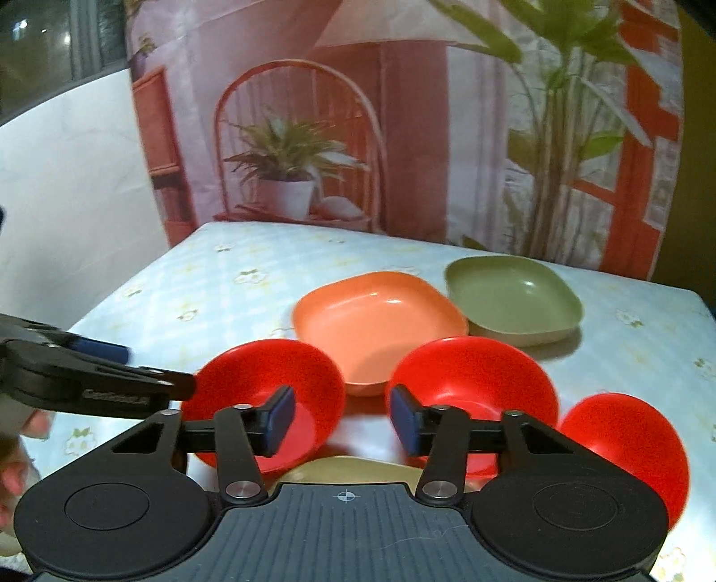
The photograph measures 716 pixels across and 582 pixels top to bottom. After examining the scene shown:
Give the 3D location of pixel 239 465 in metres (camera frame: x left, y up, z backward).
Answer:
(0.022, -0.033, -0.064)

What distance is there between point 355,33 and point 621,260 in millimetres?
587

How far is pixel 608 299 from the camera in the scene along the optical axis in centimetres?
34.7

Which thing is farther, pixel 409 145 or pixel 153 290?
pixel 409 145

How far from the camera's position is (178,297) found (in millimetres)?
436

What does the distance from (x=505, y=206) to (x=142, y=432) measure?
0.569m

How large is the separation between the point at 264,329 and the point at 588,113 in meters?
0.549

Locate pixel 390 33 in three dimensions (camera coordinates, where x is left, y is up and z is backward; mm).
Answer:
(-76, 447, -392)

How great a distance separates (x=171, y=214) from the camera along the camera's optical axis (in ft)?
2.952

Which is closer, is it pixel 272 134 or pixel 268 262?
pixel 268 262

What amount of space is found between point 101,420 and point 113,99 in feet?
3.443

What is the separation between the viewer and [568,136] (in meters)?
0.365

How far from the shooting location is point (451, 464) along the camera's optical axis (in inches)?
2.55

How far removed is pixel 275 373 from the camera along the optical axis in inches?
10.53

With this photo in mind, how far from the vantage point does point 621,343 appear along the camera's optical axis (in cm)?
28.0

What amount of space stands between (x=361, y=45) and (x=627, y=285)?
57.2 centimetres

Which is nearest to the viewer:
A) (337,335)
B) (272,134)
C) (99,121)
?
(337,335)

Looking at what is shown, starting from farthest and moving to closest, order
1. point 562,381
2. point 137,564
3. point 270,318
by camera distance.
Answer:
point 270,318, point 562,381, point 137,564

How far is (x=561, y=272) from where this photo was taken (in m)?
0.415

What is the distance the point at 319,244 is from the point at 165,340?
280 mm

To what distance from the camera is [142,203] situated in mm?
983

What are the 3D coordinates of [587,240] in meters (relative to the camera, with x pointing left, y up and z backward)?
(-0.402, 0.119, -0.434)

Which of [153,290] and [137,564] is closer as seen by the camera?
[137,564]
